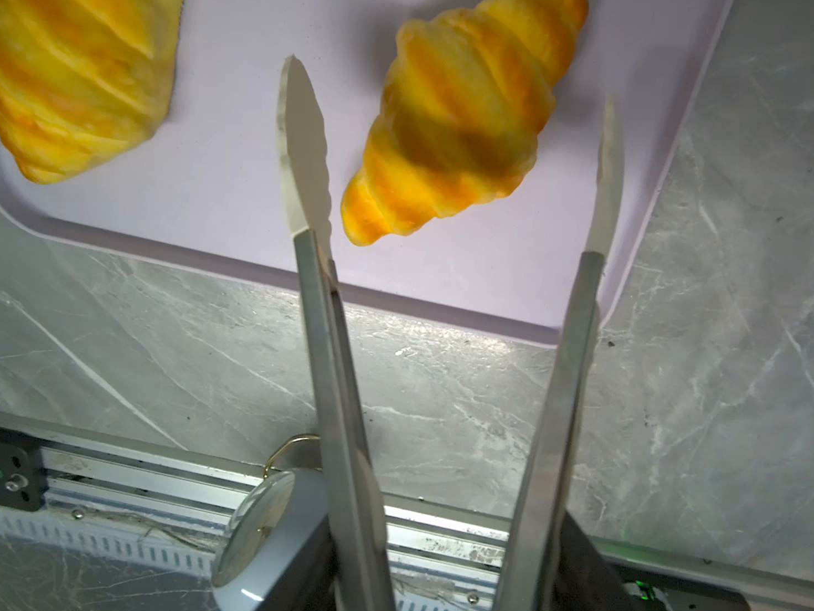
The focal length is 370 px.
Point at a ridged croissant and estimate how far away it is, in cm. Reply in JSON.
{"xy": [477, 68], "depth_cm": 15.0}
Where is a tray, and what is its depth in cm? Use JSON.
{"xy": [182, 203], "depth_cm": 22.6}
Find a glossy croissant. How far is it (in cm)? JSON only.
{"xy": [75, 52], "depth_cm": 16.1}
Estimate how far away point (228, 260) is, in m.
0.237
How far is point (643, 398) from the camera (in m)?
0.262
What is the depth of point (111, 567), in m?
0.347
